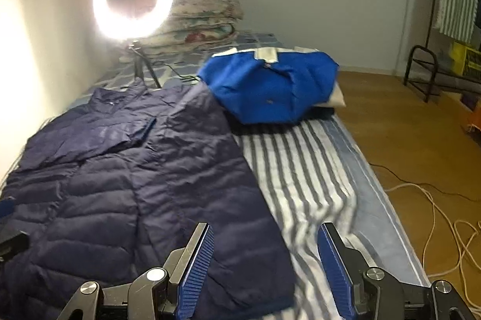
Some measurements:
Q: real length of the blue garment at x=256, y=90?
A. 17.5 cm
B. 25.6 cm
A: B.
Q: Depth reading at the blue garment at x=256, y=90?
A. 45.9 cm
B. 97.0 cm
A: A.
